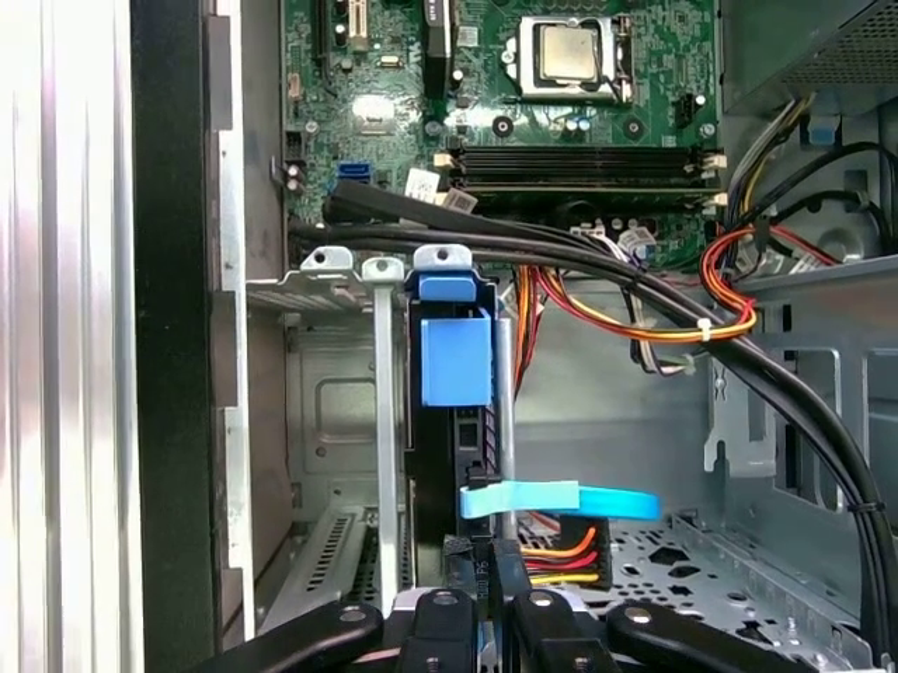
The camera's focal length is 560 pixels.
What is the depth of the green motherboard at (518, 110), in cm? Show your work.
True size ≈ 24.4 cm
Edge pixels: (284, 110), (716, 110)
Size in the image = 716 - 284 = 432 px
Distance from the camera = focal length · true size / size in the image = 560 · 24.4 / 432 = 31.6 cm
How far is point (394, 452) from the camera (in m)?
0.17
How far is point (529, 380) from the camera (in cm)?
32.5
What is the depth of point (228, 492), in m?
0.15
